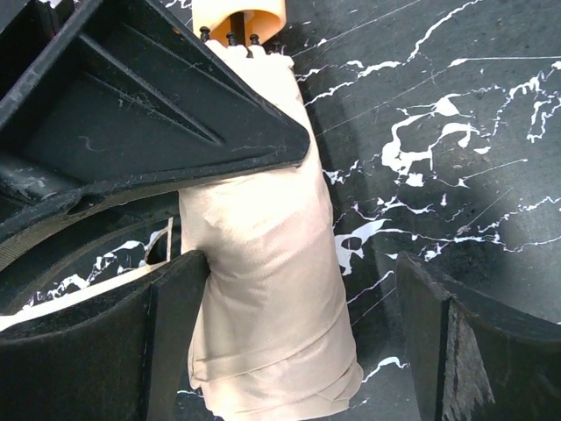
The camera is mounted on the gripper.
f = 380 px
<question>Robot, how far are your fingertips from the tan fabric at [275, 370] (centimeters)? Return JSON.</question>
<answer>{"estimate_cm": 4.2}</answer>
